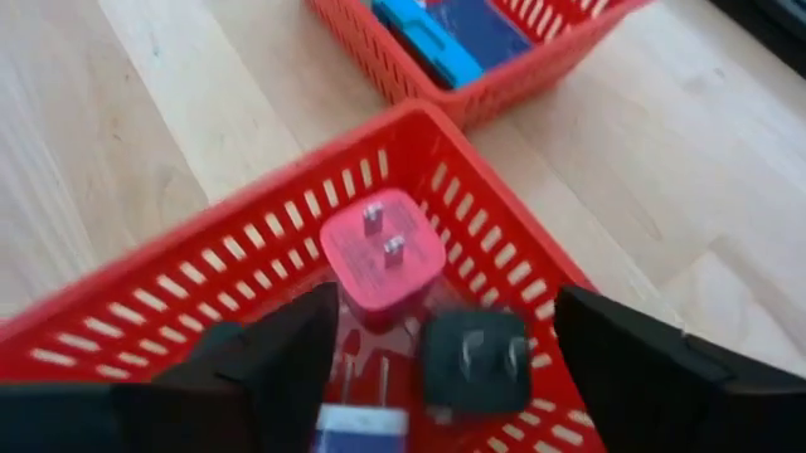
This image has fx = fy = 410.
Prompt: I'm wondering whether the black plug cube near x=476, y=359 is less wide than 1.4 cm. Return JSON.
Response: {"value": false}

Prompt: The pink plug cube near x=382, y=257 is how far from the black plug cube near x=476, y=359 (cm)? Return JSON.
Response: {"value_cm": 4.1}

